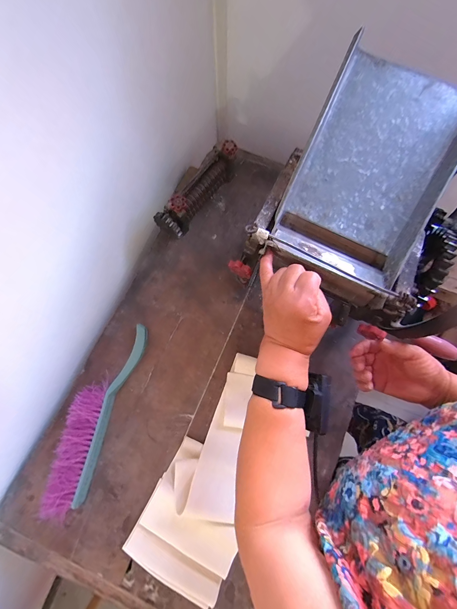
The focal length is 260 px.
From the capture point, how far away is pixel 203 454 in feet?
1.497

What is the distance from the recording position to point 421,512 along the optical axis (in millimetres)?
192

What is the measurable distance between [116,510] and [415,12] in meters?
1.080

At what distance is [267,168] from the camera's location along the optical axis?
0.659 m

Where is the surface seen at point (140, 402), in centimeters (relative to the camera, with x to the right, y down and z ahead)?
(-17.6, 19.6, 51.2)

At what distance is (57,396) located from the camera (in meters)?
1.800

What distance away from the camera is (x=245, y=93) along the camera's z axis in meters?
0.712

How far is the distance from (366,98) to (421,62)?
40.9 cm

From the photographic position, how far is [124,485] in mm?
481

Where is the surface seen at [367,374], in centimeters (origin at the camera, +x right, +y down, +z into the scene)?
(20.7, 10.4, 38.0)

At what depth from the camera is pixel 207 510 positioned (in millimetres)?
408

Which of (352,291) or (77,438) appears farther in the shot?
(77,438)

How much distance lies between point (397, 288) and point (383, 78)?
294 millimetres

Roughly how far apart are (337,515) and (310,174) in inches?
16.02

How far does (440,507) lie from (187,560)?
0.420m

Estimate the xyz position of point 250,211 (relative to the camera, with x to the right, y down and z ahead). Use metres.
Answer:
(0.055, -0.228, 0.630)

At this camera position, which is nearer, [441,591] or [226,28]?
[441,591]

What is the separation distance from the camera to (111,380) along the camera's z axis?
511 mm

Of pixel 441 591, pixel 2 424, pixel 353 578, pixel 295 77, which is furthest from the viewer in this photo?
pixel 2 424

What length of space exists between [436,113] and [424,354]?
13.18 inches

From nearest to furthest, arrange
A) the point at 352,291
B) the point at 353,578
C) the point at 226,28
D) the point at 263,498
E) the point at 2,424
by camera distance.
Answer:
1. the point at 353,578
2. the point at 263,498
3. the point at 352,291
4. the point at 226,28
5. the point at 2,424

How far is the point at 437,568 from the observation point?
16.0 centimetres

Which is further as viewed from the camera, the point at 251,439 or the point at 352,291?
the point at 352,291
